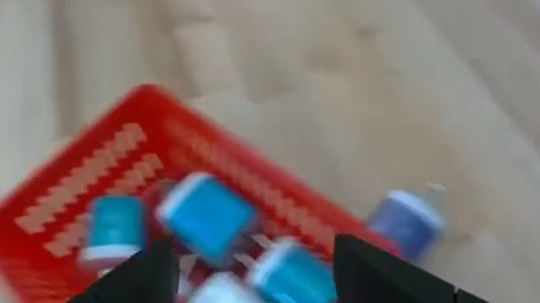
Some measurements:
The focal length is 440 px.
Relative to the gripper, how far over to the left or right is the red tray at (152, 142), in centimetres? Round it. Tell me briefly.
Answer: Should be 5cm left.
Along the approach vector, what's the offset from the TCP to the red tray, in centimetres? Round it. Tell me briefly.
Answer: 13cm in the pointing direction.
